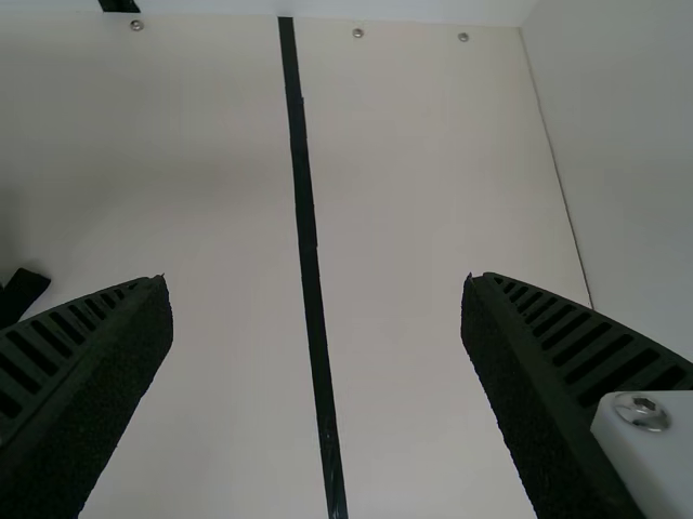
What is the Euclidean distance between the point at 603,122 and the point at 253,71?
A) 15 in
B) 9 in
A
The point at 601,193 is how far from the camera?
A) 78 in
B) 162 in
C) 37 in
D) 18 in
D
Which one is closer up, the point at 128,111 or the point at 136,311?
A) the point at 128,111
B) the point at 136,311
B
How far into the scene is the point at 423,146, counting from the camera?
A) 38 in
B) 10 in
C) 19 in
C
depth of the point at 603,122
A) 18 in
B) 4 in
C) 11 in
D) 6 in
A
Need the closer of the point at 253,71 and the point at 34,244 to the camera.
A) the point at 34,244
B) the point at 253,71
A
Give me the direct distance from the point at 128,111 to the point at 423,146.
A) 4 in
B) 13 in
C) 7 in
B
